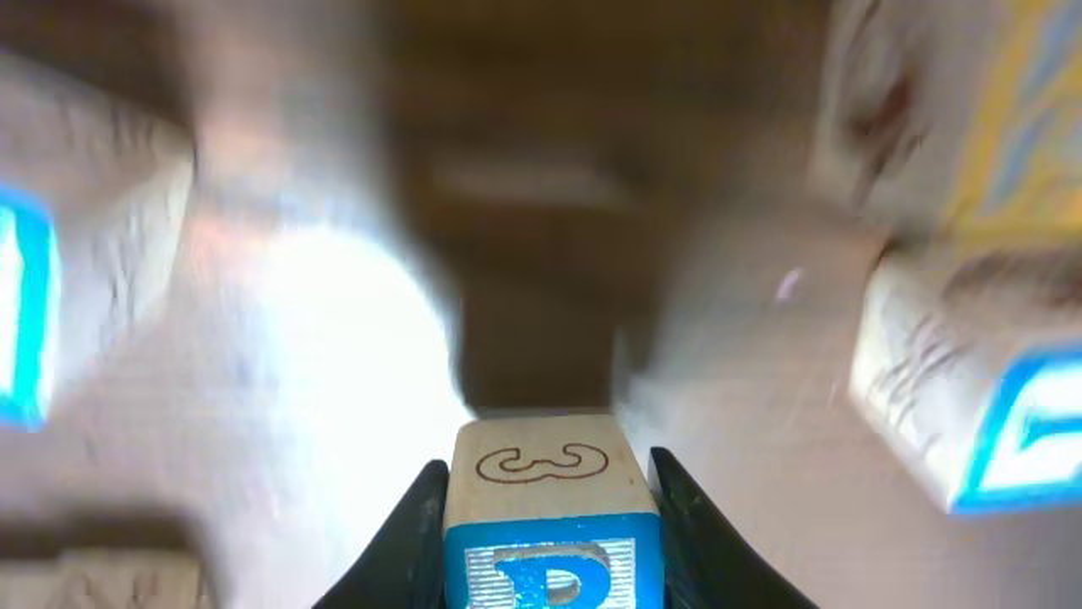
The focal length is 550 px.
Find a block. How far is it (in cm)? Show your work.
Pixel: (550, 516)
Opposite edges: (445, 511), (656, 511)
Size in the image = 656 - 445 = 211 px
True size: about 2.9 cm
Depth = focal length * true size / size in the image = 550 * 2.9 / 211 = 7.6 cm
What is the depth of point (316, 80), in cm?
7.8
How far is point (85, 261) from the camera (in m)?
0.064
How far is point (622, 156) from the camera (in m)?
0.086
